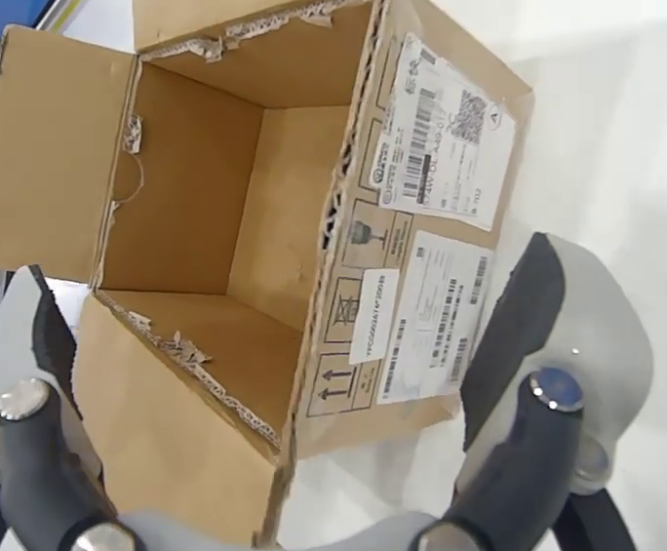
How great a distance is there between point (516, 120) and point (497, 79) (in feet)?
0.127

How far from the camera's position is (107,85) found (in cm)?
39.6

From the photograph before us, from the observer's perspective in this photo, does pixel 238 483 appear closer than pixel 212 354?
Yes

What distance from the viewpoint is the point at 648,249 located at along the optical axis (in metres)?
0.268

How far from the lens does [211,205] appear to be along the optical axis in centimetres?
49.7

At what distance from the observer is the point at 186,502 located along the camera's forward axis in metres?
0.274

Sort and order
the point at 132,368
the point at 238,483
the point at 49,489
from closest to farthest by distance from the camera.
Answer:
the point at 49,489 → the point at 238,483 → the point at 132,368

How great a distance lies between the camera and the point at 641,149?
26.9cm

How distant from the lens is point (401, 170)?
0.225 metres

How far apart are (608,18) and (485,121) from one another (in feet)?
0.359

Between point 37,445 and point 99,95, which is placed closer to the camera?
point 37,445

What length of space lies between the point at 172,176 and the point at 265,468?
12.66 inches

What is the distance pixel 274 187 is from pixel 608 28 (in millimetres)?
325

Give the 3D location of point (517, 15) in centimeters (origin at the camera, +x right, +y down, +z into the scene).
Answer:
(13.0, -18.2, 31.7)

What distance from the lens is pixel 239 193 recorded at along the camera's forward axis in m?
0.519

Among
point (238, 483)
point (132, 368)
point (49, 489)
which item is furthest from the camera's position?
point (132, 368)

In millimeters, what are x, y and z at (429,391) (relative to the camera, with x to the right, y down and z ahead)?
(56, 72, 305)

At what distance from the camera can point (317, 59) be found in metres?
0.316

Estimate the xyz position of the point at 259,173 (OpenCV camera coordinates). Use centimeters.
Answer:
(-8.6, -10.9, 51.0)

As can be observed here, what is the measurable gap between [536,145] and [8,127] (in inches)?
17.06

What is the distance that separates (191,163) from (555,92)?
338 millimetres

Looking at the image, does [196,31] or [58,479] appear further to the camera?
[196,31]

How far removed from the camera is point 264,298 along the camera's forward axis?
492 mm
